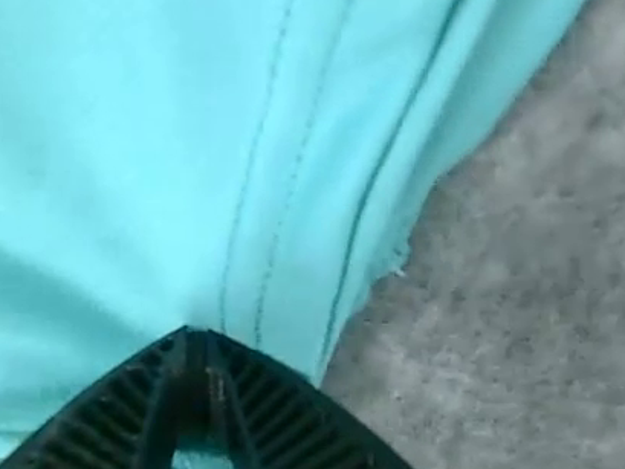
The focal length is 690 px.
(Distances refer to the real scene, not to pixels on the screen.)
Work out how far point <66, 349> is from point <60, 103>. -> 1.8 in
Point <437, 361> and point <284, 419>: which of them is farther from the lens? -> Point <437, 361>
Point <538, 92> is how far from the camera? -> 4.5 in
